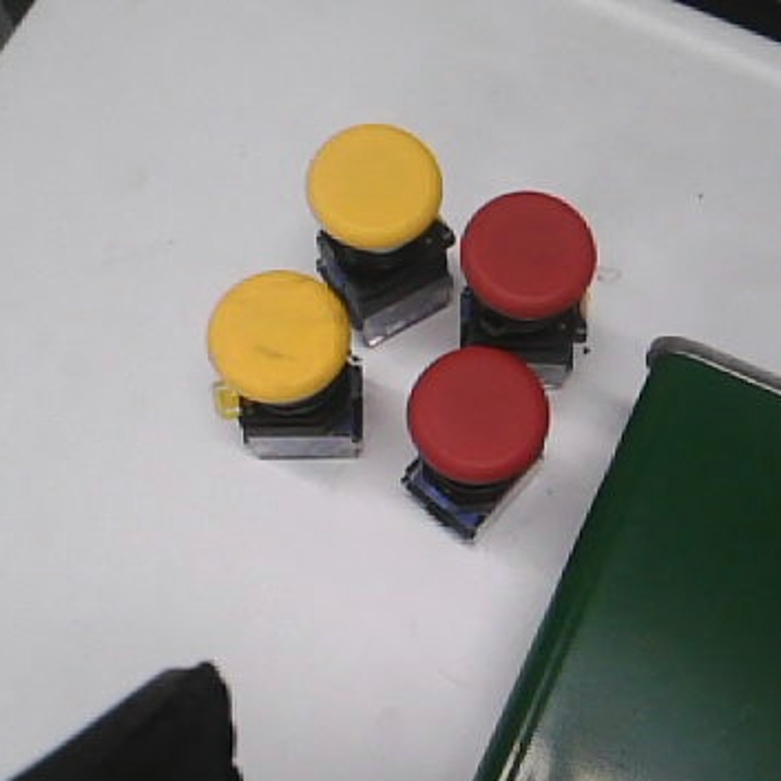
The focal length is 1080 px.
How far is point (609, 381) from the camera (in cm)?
37.0
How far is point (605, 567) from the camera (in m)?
0.28
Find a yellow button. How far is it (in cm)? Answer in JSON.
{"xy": [372, 182], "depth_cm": 30.2}
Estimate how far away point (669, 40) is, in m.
0.41
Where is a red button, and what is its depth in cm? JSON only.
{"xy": [478, 414], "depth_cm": 28.5}
